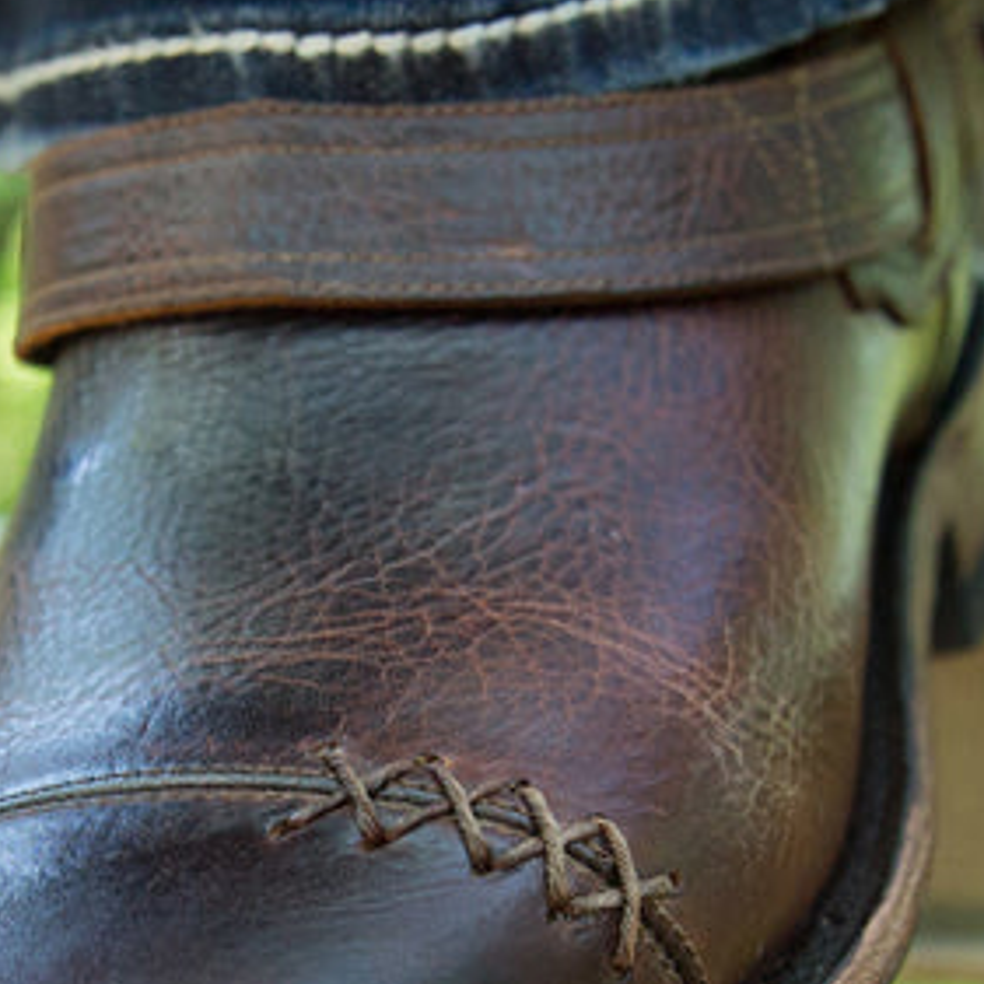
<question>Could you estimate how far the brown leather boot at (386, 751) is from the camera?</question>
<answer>About 52.1 centimetres.</answer>
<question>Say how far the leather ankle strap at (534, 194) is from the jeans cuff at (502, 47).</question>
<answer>approx 1.9 centimetres</answer>
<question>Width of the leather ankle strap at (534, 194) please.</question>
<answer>Just about 2.6 centimetres.</answer>
